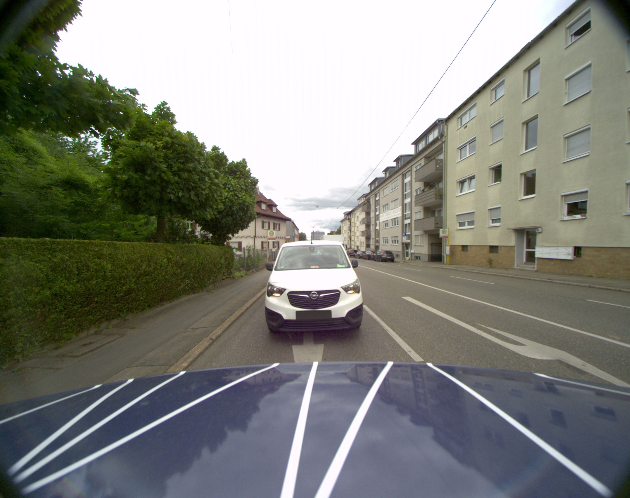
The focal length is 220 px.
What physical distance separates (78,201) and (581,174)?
839 inches

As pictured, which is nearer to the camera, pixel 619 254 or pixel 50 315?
pixel 50 315

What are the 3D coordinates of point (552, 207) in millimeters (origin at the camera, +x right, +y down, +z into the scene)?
(12558, -2315, 11777)

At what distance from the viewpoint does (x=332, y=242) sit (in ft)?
95.6

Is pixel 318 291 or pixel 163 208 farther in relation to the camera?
pixel 163 208

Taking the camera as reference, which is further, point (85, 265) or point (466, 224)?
point (466, 224)

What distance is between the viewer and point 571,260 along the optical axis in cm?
1091

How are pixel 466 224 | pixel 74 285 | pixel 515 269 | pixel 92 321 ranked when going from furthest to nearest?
pixel 466 224
pixel 515 269
pixel 92 321
pixel 74 285

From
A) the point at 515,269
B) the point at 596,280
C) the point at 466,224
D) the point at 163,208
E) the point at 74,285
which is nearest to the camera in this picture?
the point at 74,285

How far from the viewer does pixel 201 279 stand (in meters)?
7.51

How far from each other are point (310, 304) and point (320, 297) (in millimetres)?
222

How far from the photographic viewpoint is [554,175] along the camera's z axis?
1167 centimetres

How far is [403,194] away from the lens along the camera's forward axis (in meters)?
30.3

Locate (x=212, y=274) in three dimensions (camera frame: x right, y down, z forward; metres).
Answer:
(-3.90, 0.87, 8.30)

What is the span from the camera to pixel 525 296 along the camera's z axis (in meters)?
7.34

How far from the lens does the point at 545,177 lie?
12.1 m

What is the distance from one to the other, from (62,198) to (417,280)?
48.1ft

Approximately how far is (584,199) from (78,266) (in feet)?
59.6

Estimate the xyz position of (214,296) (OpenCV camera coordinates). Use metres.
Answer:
(-3.53, 1.56, 7.65)

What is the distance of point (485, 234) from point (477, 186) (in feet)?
12.4

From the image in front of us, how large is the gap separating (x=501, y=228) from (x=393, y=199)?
65.9ft

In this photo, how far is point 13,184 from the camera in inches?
277

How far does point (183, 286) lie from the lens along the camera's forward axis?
642 cm
